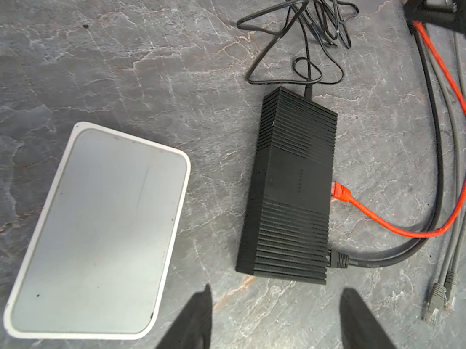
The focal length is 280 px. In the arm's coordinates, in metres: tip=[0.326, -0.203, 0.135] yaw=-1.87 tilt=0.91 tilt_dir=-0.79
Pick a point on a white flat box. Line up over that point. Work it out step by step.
White flat box: pixel (99, 230)
Going straight down, the gripper lands at: (174, 277)
Gap right in the picture ≈ -0.049 m
Gap up in the picture ≈ 0.027 m
Picture right, in the arm's axes = (cos(yaw), sin(yaw)) = (cos(-1.87), sin(-1.87)) = (-0.295, -0.956)
Picture up, in the arm's axes = (-sin(yaw), cos(yaw)) = (0.956, -0.295)
Move = gap right × picture right + gap up × picture up = -0.049 × (-0.295, -0.956) + 0.027 × (0.956, -0.295) = (0.040, 0.039) m
Target = tip + move = (0.326, -0.203) + (0.040, 0.039) = (0.366, -0.164) m
Distance to move = √(0.040² + 0.039²) = 0.056 m
Already lined up (within 0.02 m)? 0.056 ≥ 0.02, so no
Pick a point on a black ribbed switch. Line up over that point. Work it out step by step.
Black ribbed switch: pixel (290, 188)
Going straight down, the gripper lands at: (174, 277)
Gap right in the picture ≈ 0.076 m
Gap up in the picture ≈ 0.058 m
Picture right, in the arm's axes = (cos(yaw), sin(yaw)) = (cos(-1.87), sin(-1.87)) = (-0.295, -0.956)
Picture up, in the arm's axes = (-sin(yaw), cos(yaw)) = (0.956, -0.295)
Move = gap right × picture right + gap up × picture up = 0.076 × (-0.295, -0.956) + 0.058 × (0.956, -0.295) = (0.033, -0.090) m
Target = tip + move = (0.326, -0.203) + (0.033, -0.090) = (0.359, -0.293) m
Distance to move = √(0.033² + (-0.090)²) = 0.096 m
Already lined up (within 0.02 m)? 0.096 ≥ 0.02, so no
